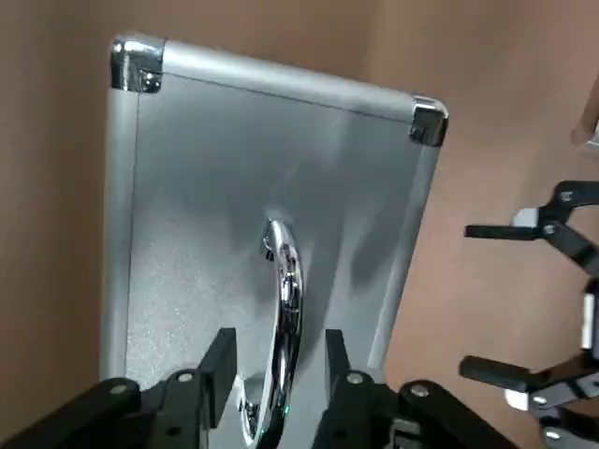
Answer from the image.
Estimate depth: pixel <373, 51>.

12.1 inches or so.

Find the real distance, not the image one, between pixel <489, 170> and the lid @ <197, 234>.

They're about 12.5 inches apart.

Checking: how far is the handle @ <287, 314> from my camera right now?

The camera is 5.3 inches from the handle @ <287, 314>.

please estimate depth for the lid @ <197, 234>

About 6.1 inches from the camera.

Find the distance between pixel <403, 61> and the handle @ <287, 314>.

That's roughly 10.7 inches.

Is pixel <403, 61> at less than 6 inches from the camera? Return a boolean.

False

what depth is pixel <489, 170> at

That's 14.2 inches.

